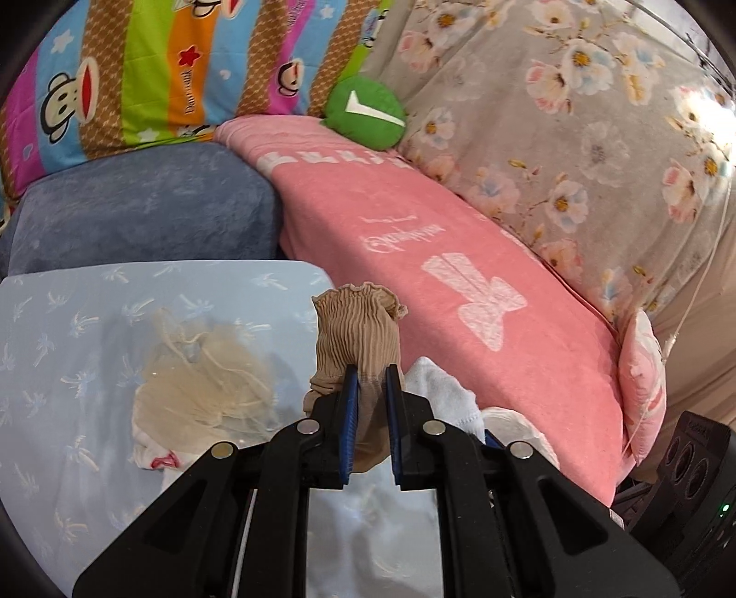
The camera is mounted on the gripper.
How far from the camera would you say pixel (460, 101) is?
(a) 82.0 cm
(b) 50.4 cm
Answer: (a) 82.0 cm
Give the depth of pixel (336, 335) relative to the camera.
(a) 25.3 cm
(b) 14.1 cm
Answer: (b) 14.1 cm
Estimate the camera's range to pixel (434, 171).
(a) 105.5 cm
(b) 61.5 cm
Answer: (a) 105.5 cm
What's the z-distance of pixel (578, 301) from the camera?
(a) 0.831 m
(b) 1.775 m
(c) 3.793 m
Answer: (a) 0.831 m
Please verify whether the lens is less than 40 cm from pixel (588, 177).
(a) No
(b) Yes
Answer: (a) No
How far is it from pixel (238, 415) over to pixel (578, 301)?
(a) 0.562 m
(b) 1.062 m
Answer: (b) 1.062 m
